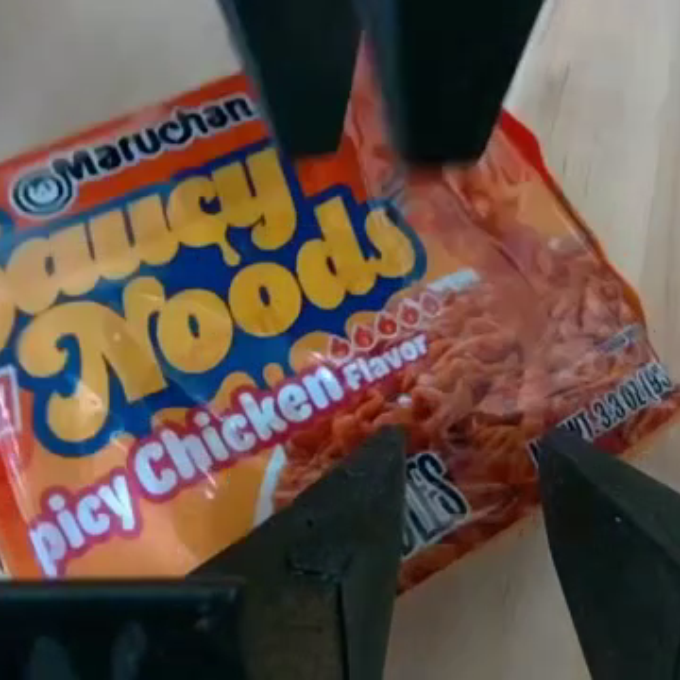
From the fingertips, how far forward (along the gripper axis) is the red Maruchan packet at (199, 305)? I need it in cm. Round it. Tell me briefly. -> 1 centimeter forward.
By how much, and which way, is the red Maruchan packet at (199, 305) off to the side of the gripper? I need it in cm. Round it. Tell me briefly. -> Should be 5 centimeters to the left.
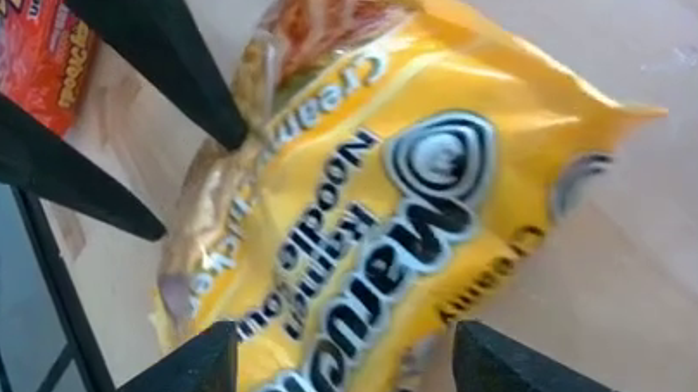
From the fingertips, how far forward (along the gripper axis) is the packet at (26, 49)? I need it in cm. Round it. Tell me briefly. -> 19 centimeters forward.
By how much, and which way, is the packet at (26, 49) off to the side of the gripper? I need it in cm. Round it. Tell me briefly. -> Should be 14 centimeters to the left.
